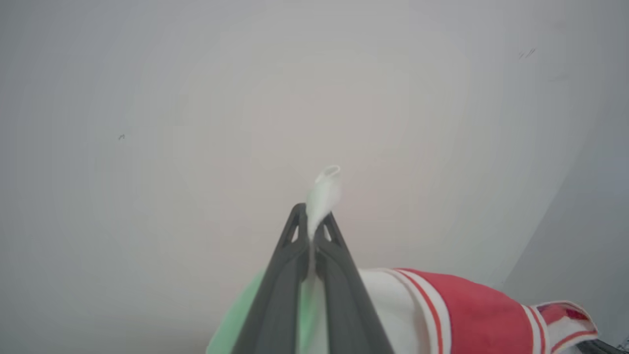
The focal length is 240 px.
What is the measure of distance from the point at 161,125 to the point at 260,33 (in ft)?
0.570

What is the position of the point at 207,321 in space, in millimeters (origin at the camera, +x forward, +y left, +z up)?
(394, 175, -254)

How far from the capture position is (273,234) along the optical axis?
0.375 m

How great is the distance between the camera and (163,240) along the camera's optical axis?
34.6 centimetres

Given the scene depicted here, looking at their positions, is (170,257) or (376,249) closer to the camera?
(170,257)

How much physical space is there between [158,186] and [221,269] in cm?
15.6

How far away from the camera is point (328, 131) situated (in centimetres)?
35.8

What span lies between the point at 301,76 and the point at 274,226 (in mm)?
223

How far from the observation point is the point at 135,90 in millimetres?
294

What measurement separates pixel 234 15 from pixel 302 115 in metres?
0.151

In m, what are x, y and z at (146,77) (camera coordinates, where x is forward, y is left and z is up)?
(0.294, 0.207, 0.114)

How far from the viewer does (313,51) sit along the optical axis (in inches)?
12.96

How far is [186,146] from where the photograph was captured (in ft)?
1.048

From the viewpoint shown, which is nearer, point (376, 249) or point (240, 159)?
point (240, 159)

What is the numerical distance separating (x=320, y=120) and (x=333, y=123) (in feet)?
0.068

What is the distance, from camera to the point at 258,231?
369mm

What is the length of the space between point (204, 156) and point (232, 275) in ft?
0.636

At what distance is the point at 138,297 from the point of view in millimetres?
364

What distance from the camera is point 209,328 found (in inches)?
15.67

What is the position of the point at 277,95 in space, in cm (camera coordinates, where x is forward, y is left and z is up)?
(33.0, 4.9, 10.1)
